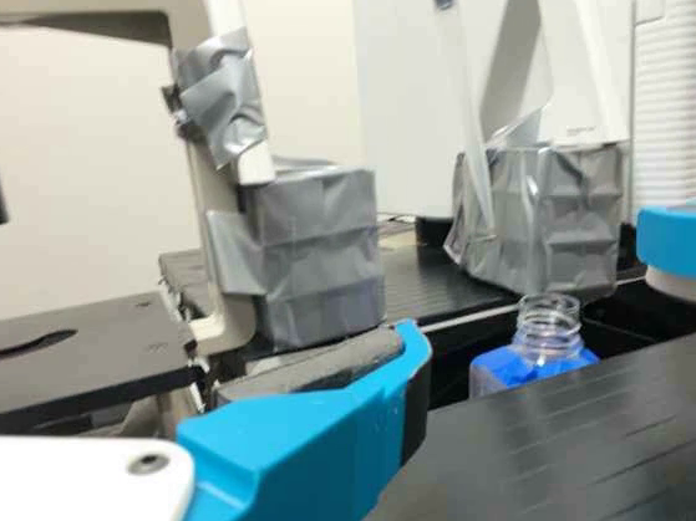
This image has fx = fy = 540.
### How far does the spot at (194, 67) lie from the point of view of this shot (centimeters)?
31.8 centimeters.

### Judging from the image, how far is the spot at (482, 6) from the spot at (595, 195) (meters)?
0.240 meters.

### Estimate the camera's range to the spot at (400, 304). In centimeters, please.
45.6 centimeters.

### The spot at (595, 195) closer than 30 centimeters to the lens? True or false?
False.

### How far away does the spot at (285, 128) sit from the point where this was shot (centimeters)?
113.5 centimeters.

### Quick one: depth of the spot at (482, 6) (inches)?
21.4 inches.

